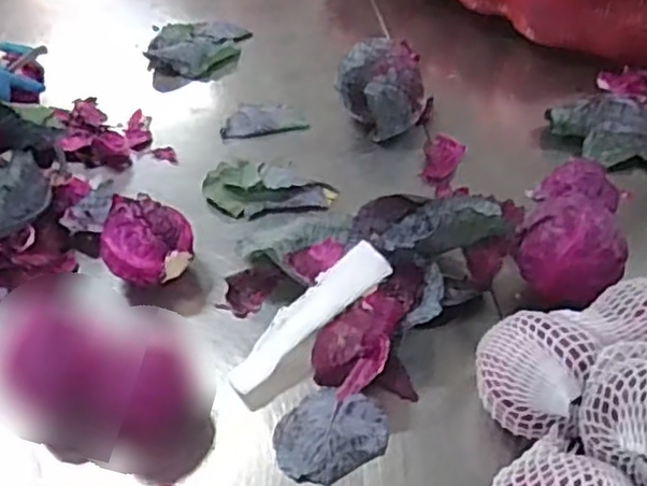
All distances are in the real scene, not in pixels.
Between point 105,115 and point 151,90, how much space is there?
0.11 metres

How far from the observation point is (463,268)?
2.793 ft

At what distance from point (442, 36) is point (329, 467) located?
0.90 metres

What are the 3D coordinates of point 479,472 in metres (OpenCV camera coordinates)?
(0.154, 0.226, 0.673)

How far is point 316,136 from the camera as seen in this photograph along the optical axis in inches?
42.48

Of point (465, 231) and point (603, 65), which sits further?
point (603, 65)

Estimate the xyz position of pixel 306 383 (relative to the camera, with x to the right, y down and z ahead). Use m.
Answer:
(-0.018, 0.152, 0.739)

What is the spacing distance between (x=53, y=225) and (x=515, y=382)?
24.46 inches

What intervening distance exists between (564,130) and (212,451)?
2.264ft

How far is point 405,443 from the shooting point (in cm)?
68.8

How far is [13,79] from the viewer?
1.04 m

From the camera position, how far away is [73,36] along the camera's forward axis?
52.69 inches

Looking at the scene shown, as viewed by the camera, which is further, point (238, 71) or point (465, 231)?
point (238, 71)

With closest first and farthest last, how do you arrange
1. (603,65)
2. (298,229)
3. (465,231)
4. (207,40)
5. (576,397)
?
1. (576,397)
2. (465,231)
3. (298,229)
4. (603,65)
5. (207,40)

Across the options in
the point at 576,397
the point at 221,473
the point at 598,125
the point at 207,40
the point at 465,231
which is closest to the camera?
the point at 576,397

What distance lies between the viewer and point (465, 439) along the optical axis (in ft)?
2.29

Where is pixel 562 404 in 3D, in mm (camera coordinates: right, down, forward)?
(210, 142, 600)

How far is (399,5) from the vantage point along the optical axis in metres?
1.38

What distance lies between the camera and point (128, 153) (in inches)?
41.51

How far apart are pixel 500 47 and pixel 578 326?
74.2 cm

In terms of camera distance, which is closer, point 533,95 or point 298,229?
point 298,229

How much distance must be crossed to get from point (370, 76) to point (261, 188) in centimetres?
23.3

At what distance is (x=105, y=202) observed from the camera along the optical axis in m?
0.94
